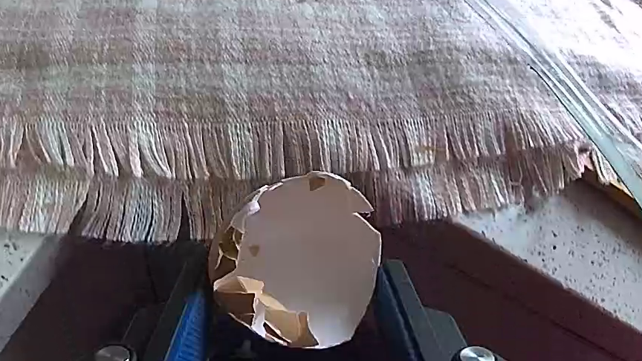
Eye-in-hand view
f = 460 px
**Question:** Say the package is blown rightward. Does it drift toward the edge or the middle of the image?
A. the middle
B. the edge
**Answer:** B

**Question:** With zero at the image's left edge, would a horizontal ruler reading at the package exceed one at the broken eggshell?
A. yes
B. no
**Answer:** A

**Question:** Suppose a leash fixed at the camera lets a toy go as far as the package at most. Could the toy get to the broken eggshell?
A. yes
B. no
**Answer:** A

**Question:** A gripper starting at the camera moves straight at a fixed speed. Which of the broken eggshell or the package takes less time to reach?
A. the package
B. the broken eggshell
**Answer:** B

